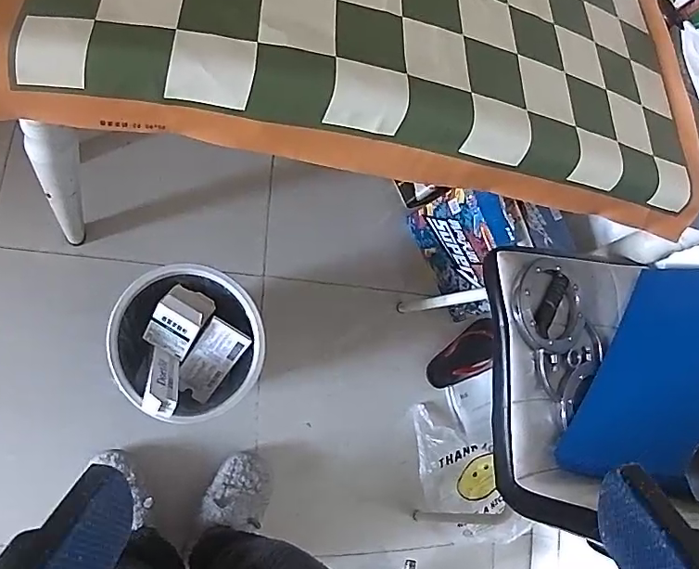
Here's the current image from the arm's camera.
Find a white-seated chair and give the pixel. (533, 445)
